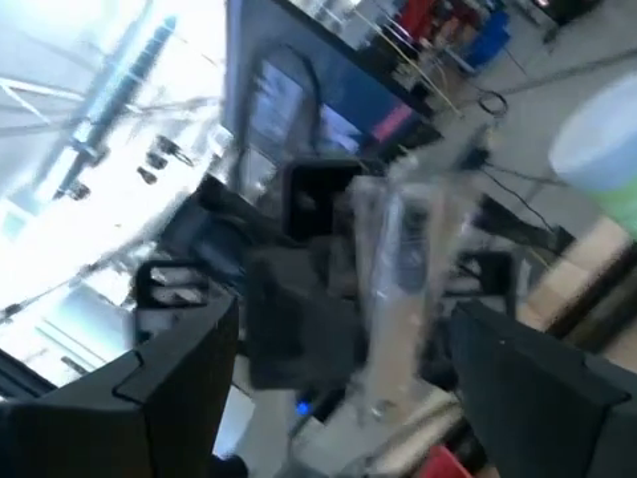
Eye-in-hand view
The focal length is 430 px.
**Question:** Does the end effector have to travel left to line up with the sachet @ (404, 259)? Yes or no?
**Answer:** No

